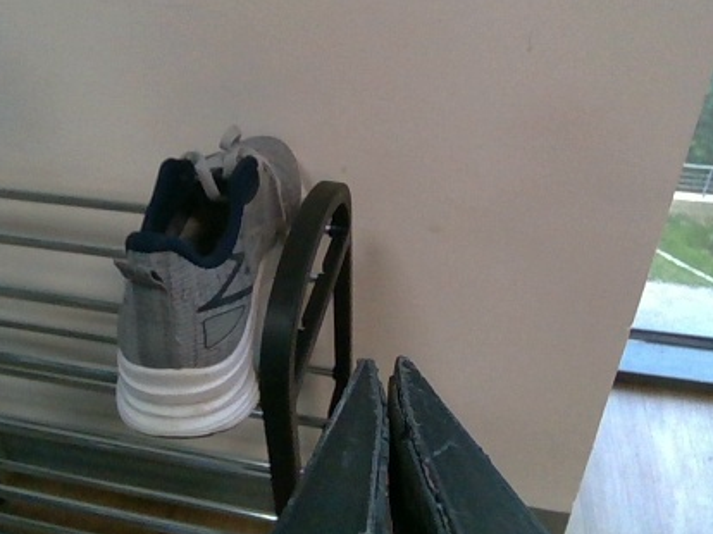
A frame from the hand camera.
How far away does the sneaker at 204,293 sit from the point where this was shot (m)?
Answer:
Its depth is about 0.328 meters.
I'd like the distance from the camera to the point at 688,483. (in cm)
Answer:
96.7 centimeters from the camera.
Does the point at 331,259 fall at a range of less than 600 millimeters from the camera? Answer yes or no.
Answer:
Yes
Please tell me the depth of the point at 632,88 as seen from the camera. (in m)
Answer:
Its depth is about 0.466 meters.
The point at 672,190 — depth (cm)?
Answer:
The camera is 51.1 centimeters from the point at 672,190.
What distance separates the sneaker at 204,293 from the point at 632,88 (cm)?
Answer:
Around 32.4 centimeters, point to point.
